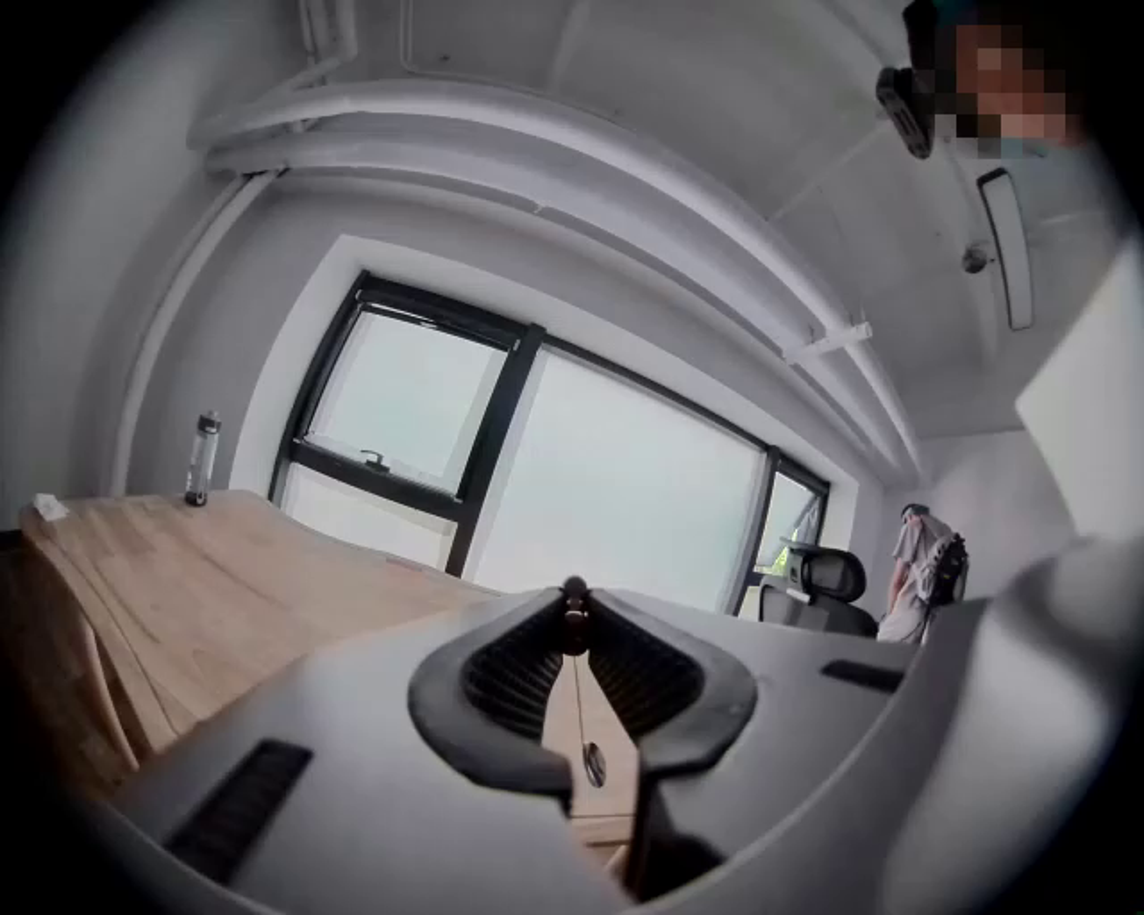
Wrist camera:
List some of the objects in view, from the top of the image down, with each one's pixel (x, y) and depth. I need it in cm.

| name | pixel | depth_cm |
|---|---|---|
| black framed window | [490, 449] | 110.0 |
| black framed window | [796, 508] | 182.5 |

